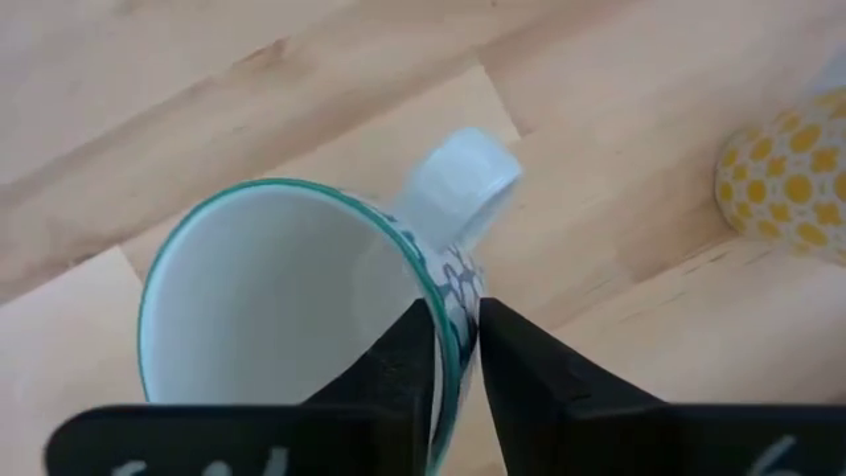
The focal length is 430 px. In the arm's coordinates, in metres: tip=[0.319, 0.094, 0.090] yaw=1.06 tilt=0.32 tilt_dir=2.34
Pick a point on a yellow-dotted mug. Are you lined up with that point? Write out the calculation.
Yellow-dotted mug: at (783, 158)
Spot straight below the gripper: (460, 314)
Error right in the picture: about 0.143 m
Error up in the picture: about 0.049 m
Picture right, in the arm's axes = (cos(yaw), sin(yaw)) = (cos(1.06), sin(1.06)) = (0.489, 0.872)
Picture up, in the arm's axes = (-sin(yaw), cos(yaw)) = (-0.872, 0.489)
Move = error right * picture right + error up * picture up = 0.143 * (0.489, 0.872) + 0.049 * (-0.872, 0.489) = (0.027, 0.149) m
Target = tip + move = (0.319, 0.094) + (0.027, 0.149) = (0.346, 0.243) m
Length of the move = sqrt(0.027^2 + 0.149^2) = 0.151 m
Lined up (within 0.02 m)? 0.151 >= 0.02, so no
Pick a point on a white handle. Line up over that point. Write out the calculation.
White handle: at (454, 197)
Spot straight below the gripper: (460, 314)
Error right in the picture: about -0.004 m
Error up in the picture: about 0.029 m
Picture right, in the arm's axes = (cos(yaw), sin(yaw)) = (cos(1.06), sin(1.06)) = (0.489, 0.872)
Picture up, in the arm's axes = (-sin(yaw), cos(yaw)) = (-0.872, 0.489)
Move = error right * picture right + error up * picture up = -0.004 * (0.489, 0.872) + 0.029 * (-0.872, 0.489) = (-0.027, 0.011) m
Target = tip + move = (0.319, 0.094) + (-0.027, 0.011) = (0.292, 0.105) m
Length of the move = sqrt((-0.027)^2 + 0.011^2) = 0.029 m
Lined up to begin with (within 0.02 m)? 0.029 >= 0.02, so no
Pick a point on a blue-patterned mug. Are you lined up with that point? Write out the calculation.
Blue-patterned mug: at (269, 302)
Spot straight below the gripper: (460, 314)
Error right in the picture: about -0.055 m
Error up in the picture: about -0.002 m
Picture right, in the arm's axes = (cos(yaw), sin(yaw)) = (cos(1.06), sin(1.06)) = (0.489, 0.872)
Picture up, in the arm's axes = (-sin(yaw), cos(yaw)) = (-0.872, 0.489)
Move = error right * picture right + error up * picture up = -0.055 * (0.489, 0.872) + (-0.002) * (-0.872, 0.489) = (-0.025, -0.049) m
Target = tip + move = (0.319, 0.094) + (-0.025, -0.049) = (0.294, 0.045) m
Length of the move = sqrt((-0.025)^2 + (-0.049)^2) = 0.055 m
Lined up (within 0.02 m)? 0.055 >= 0.02, so no
